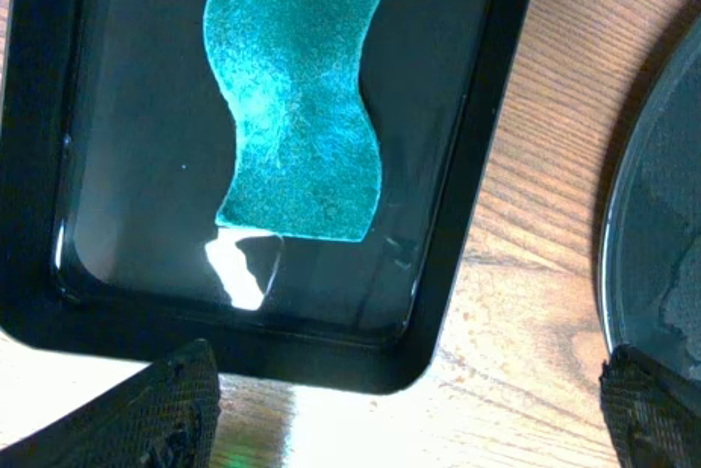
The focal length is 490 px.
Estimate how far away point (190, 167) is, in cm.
22.9
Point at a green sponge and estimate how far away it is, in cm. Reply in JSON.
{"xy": [291, 8], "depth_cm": 19.9}
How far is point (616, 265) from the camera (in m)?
0.268
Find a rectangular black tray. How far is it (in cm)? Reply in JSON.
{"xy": [115, 143], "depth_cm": 22.1}
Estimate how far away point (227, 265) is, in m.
0.241
